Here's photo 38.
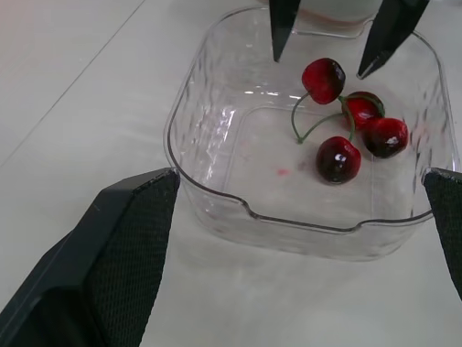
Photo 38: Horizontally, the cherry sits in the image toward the right.
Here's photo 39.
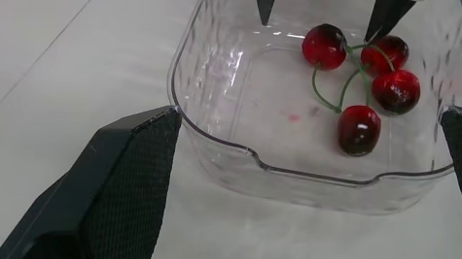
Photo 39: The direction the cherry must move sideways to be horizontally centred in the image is left.
